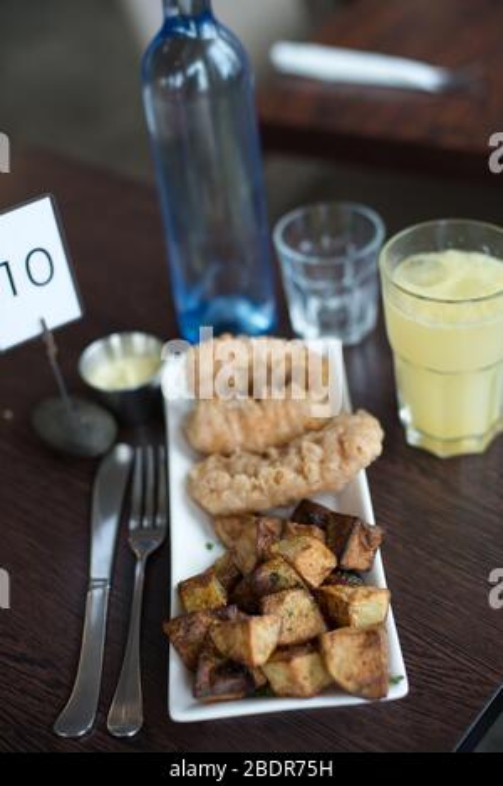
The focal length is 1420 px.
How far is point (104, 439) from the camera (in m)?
0.87
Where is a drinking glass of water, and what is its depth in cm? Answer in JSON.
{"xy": [331, 270], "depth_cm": 96.4}
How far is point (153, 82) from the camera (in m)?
0.88
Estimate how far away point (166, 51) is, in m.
0.88
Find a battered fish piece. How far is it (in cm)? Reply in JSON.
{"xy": [287, 468], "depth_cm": 79.0}
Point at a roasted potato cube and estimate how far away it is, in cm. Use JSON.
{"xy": [342, 535], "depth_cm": 74.9}
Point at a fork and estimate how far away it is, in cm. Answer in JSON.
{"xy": [141, 547], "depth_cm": 80.1}
